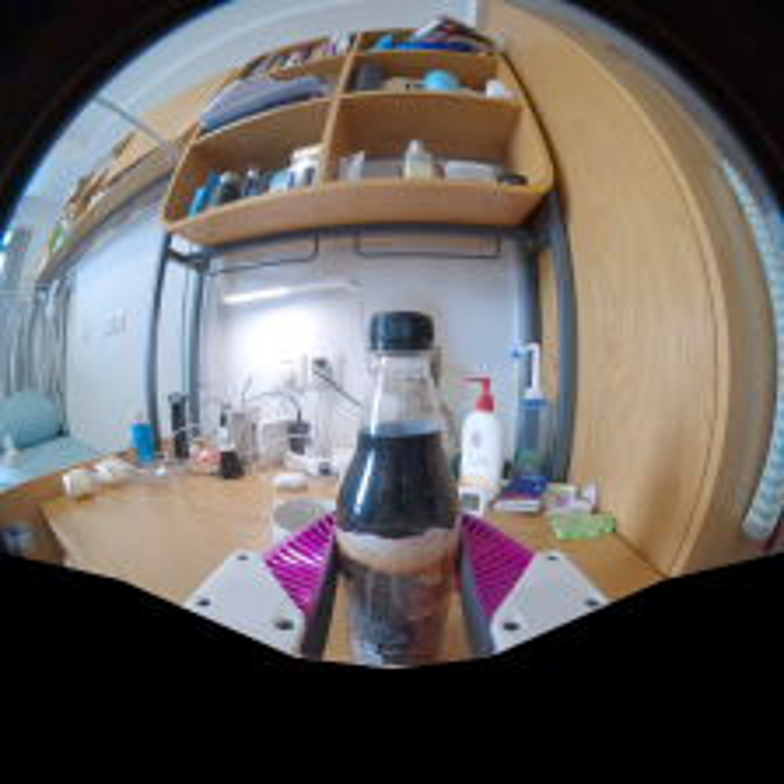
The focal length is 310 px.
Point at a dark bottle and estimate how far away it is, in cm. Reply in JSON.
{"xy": [397, 512], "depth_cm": 10.3}
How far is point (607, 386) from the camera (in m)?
0.378
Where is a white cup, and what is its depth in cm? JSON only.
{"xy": [288, 516], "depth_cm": 30.2}
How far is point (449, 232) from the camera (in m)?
0.564
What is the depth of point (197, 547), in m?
0.284
